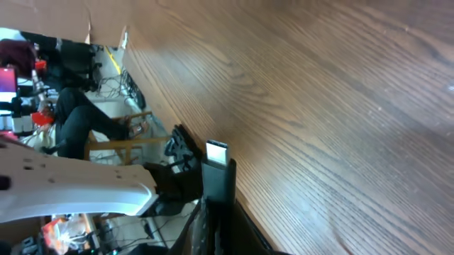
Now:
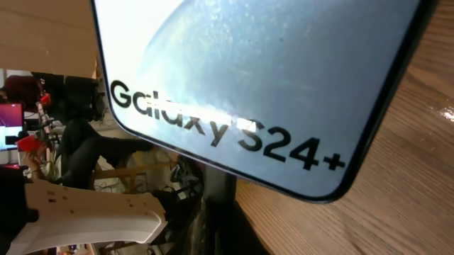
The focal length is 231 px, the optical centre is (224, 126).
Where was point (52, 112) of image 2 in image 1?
[47, 79]
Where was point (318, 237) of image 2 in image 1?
[313, 219]
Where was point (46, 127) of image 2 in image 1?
[40, 95]
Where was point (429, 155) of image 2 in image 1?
[443, 140]
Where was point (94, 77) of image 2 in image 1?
[88, 42]
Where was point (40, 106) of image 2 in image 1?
[34, 73]
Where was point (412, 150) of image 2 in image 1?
[425, 134]
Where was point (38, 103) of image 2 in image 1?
[33, 70]
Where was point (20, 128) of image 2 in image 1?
[13, 94]
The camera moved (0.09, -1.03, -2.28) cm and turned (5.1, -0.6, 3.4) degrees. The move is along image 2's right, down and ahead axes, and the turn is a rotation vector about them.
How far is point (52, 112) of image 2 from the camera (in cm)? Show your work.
In image 1: (47, 79)
Lens distortion: small
Without the rotation = (47, 79) rotated by (-5.1, 0.6, -3.4) degrees = (51, 111)
Disparity in x = 51 − 52 = -1 px, too small to triangulate
Estimated depth ≈ 304.1 cm
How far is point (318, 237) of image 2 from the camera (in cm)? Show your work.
In image 1: (313, 219)
Lens distortion: small
Without the rotation = (313, 219) rotated by (-5.1, 0.6, -3.4) degrees = (326, 238)
Disparity in x = 326 − 318 = 8 px, too small to triangulate
Estimated depth ≈ 35.0 cm
